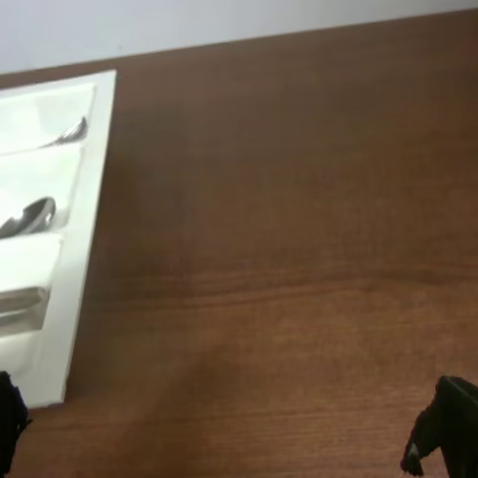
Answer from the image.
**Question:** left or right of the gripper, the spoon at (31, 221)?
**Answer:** left

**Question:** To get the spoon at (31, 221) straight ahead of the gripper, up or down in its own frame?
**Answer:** down

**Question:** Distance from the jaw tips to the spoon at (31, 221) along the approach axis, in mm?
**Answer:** 252 millimetres

